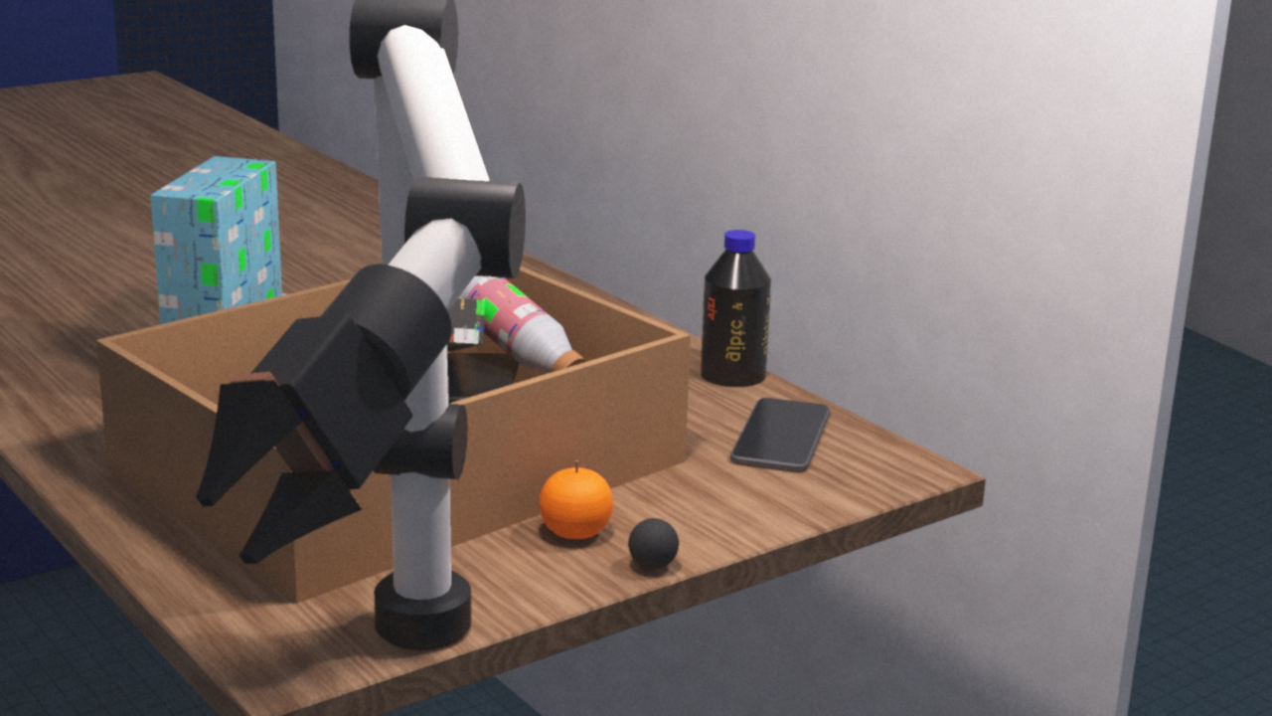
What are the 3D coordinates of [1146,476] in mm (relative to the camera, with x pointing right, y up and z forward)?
(486, -113, 1728)

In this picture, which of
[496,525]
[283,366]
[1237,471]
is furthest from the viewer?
[1237,471]

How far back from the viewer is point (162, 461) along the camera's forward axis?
1472 mm

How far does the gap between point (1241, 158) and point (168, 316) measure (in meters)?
3.21

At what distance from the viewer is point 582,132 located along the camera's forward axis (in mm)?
2389

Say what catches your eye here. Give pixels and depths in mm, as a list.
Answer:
- phone (780, 435): 1644 mm

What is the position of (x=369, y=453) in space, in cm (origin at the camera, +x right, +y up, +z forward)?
(-13.4, -4.8, 90.8)

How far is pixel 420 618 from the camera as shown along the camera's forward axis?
128.1 centimetres

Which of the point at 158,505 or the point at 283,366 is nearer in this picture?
the point at 283,366

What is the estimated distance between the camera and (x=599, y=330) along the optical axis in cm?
164.0

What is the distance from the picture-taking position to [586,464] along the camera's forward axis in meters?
1.52

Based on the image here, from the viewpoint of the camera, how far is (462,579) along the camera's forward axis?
1.32 m

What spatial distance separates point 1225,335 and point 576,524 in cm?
330.0

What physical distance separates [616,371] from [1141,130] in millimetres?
543

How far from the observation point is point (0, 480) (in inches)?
121.09

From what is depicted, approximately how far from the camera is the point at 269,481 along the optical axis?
1341 mm

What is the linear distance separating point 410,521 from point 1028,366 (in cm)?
78.9

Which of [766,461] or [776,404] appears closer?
[766,461]
